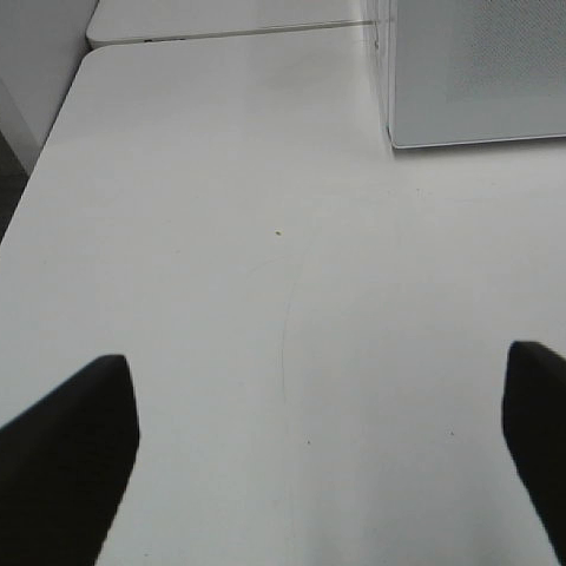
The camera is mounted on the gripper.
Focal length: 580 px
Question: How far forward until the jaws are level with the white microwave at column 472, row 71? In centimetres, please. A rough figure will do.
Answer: Still 39cm.

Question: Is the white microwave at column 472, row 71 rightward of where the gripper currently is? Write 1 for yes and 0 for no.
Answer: 1

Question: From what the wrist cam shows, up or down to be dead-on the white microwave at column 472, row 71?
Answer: Move the hand up.

